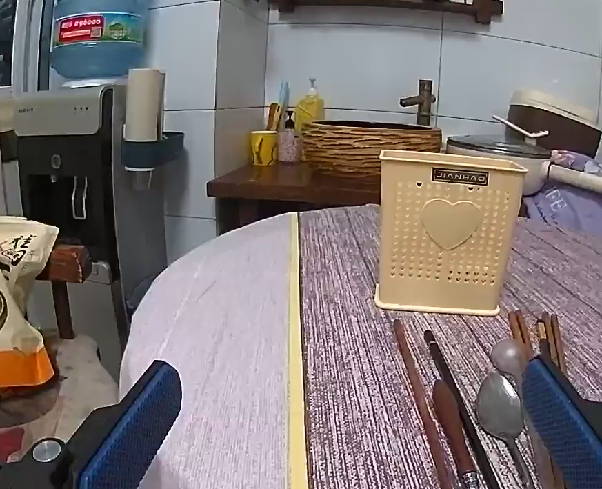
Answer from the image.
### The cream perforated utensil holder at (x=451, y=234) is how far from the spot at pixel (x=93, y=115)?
In the real scene, the spot at pixel (x=93, y=115) and the cream perforated utensil holder at (x=451, y=234) are separated by 80.0 cm, point to point.

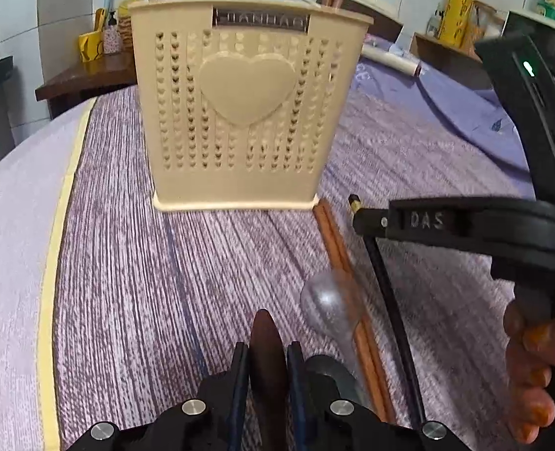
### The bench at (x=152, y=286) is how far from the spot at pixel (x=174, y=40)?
In the real scene, the spot at pixel (x=174, y=40) and the bench at (x=152, y=286) are separated by 14.7 cm, point to point.

